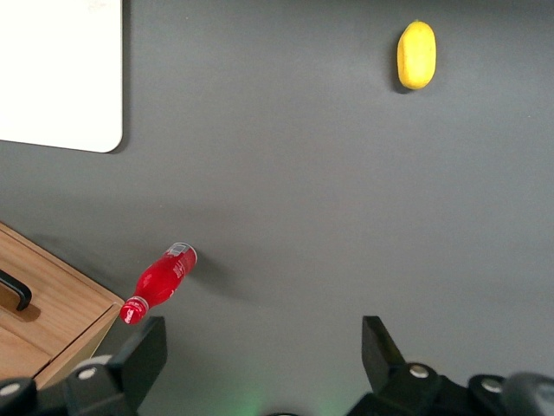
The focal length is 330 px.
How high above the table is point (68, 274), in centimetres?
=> Approximately 2.4 cm.
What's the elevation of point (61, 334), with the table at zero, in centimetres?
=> Approximately 13.3 cm.
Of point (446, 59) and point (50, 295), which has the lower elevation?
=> Point (446, 59).
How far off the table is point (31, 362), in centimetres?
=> Approximately 18.9 cm.
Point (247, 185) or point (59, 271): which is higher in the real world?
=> Point (59, 271).
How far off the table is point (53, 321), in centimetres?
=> Approximately 12.2 cm.
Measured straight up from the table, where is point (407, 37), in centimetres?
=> Approximately 3.7 cm.
